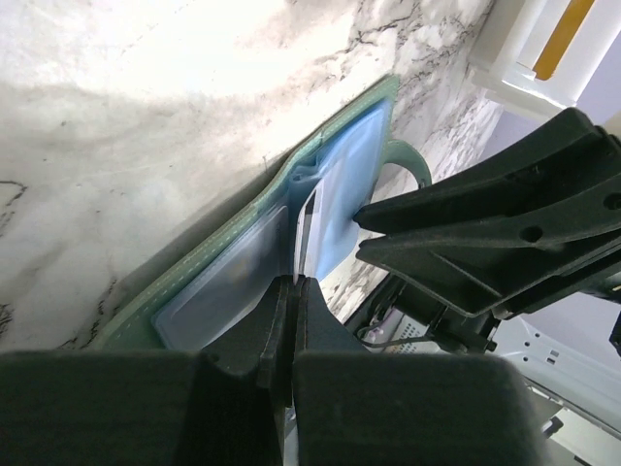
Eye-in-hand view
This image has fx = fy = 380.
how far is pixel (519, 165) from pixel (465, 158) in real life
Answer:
374 mm.
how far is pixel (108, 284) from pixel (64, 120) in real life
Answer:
44 mm.
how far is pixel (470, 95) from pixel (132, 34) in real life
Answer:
343 mm.
